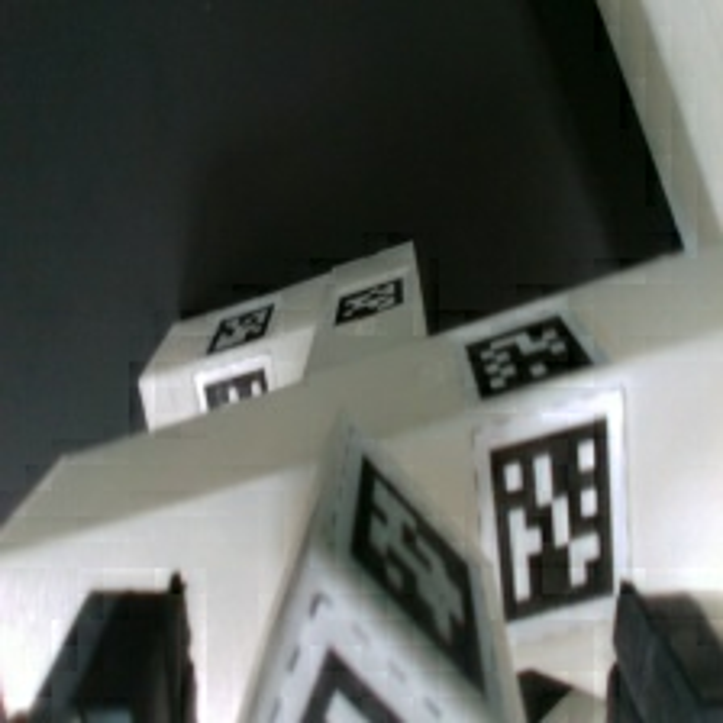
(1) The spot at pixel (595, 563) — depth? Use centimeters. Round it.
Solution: It's 9 centimetres away.
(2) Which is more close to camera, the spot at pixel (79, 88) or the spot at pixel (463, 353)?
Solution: I'd say the spot at pixel (463, 353).
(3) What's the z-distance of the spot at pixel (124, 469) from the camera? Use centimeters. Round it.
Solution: Somewhere near 11 centimetres.
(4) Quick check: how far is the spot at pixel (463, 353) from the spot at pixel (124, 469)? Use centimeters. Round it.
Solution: It comes to 7 centimetres.
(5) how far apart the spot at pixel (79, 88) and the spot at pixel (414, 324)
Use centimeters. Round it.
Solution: Roughly 13 centimetres in a straight line.
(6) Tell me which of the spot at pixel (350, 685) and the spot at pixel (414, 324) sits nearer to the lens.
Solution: Looks like the spot at pixel (350, 685).
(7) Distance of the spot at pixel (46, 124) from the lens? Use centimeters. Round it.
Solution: That's 18 centimetres.
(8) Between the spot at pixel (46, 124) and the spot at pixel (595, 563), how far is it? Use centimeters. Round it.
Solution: ~19 centimetres
